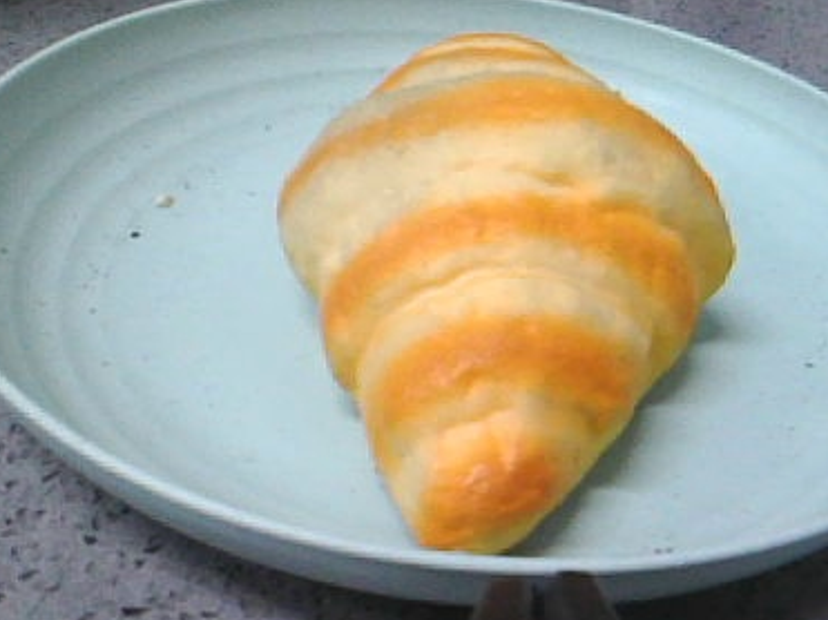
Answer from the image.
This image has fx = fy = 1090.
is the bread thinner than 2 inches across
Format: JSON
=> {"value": false}
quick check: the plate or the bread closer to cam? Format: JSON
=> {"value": "bread"}
